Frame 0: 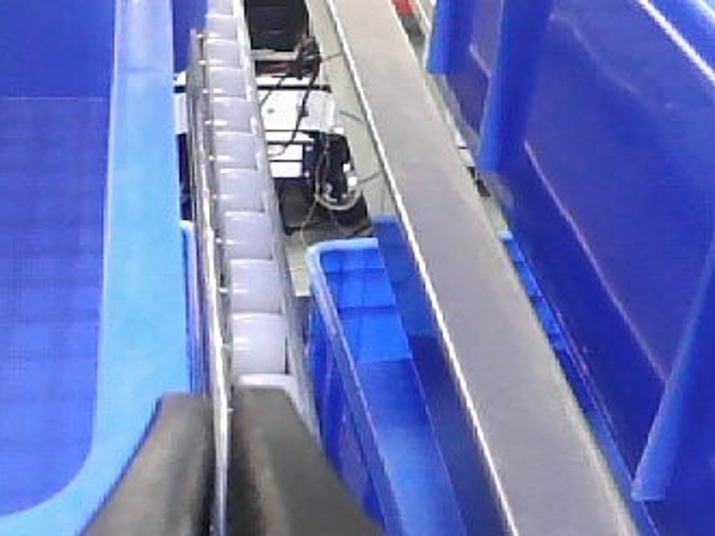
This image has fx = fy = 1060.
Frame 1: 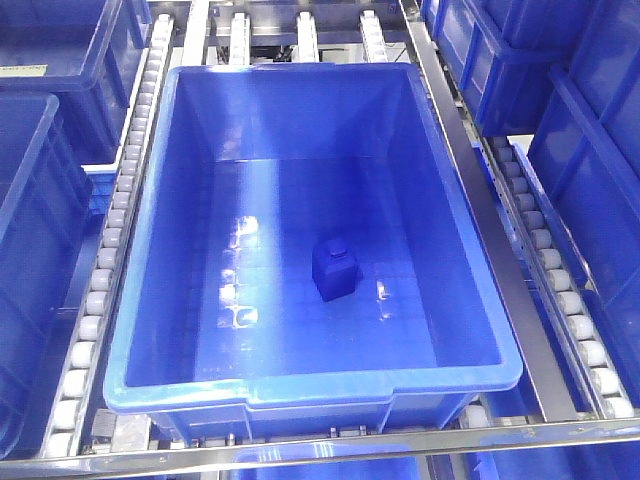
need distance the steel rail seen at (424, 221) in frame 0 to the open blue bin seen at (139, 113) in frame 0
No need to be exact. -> ~8 inches.
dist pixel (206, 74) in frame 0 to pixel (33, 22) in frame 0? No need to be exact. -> ~5 inches.
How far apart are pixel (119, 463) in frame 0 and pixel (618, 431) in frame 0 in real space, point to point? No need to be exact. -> ~11 inches.
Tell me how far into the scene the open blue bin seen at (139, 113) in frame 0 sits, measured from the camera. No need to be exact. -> ~10 inches.
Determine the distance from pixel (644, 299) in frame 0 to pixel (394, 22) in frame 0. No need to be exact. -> ~11 inches.
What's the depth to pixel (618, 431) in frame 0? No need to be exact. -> ~16 inches.
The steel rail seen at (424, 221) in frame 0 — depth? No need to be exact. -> ~17 inches.
